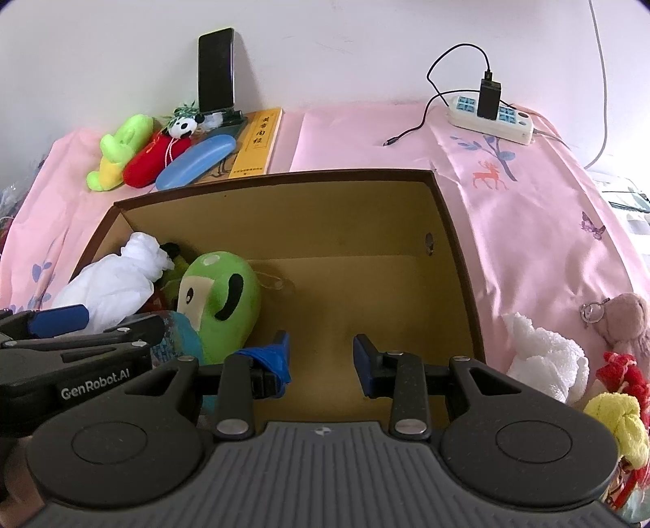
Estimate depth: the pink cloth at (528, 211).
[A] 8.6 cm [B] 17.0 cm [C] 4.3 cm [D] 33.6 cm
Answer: D
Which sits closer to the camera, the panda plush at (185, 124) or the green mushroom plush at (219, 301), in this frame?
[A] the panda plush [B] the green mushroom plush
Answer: B
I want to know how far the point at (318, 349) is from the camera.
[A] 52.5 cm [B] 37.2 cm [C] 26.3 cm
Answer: C
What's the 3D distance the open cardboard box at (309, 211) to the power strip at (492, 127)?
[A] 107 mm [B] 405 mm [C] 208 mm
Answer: B
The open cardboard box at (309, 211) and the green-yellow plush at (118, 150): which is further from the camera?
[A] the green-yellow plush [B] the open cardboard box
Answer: A
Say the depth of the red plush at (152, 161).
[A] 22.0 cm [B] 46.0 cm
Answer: B
